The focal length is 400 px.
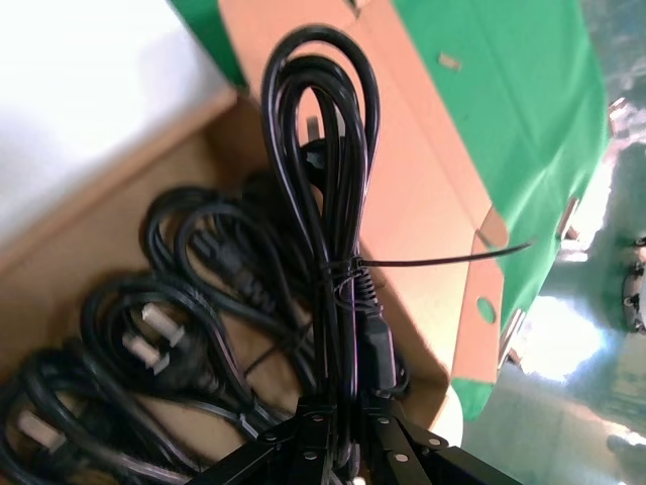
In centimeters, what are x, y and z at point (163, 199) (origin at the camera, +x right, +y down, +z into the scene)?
(-8.8, -2.5, 21.4)

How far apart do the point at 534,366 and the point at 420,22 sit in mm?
2196

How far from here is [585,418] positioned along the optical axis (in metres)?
2.45

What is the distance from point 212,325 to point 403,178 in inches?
7.21

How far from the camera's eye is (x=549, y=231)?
1.679ft

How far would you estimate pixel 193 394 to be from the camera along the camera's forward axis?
8.02 inches

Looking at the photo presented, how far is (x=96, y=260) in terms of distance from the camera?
0.20 meters

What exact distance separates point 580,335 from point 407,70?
2679 millimetres

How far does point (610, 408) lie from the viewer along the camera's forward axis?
2648 millimetres

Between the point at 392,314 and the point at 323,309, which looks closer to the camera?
the point at 323,309

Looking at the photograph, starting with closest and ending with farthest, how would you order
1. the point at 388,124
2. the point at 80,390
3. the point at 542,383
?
the point at 80,390, the point at 388,124, the point at 542,383

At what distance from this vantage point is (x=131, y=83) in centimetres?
21.2

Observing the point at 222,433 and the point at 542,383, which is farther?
the point at 542,383

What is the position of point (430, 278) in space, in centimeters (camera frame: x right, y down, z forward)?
(8.0, 2.5, 30.0)

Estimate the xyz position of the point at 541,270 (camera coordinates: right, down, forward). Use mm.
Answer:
(273, 32, 495)

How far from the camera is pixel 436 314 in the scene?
0.29m

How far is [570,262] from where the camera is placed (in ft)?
7.75

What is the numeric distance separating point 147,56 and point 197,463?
0.23m

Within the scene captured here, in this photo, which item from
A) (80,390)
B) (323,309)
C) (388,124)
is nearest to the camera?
(323,309)

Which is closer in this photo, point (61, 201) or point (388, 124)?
point (61, 201)

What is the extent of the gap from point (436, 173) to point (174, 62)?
0.24 metres

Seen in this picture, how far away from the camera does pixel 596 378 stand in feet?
8.37
